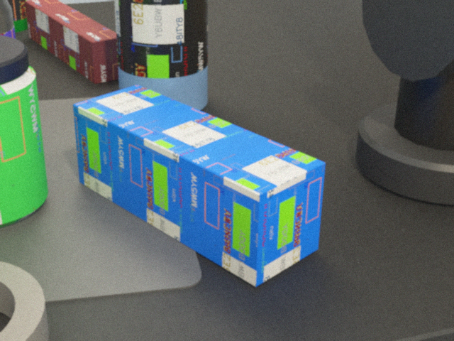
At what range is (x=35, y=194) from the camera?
0.53m

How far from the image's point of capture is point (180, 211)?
49.8 centimetres

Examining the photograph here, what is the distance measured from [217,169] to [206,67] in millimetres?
273

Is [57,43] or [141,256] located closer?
[141,256]

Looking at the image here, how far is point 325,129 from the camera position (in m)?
0.69

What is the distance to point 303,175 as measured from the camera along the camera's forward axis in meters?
0.46

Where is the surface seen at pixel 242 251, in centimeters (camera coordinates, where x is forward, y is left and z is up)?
(46.3, -1.0, -5.1)

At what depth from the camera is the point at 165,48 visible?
67.3 cm

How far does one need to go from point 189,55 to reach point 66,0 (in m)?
4.13

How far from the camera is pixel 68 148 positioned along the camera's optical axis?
0.64m

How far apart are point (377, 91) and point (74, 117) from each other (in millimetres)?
355

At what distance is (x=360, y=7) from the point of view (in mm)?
1085

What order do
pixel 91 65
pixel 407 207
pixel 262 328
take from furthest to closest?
pixel 91 65, pixel 407 207, pixel 262 328

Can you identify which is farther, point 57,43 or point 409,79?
point 57,43

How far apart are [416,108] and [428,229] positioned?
9.8cm

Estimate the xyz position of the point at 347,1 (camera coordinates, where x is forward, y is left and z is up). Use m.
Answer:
(1.118, -0.183, 0.257)

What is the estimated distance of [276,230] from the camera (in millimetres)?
460
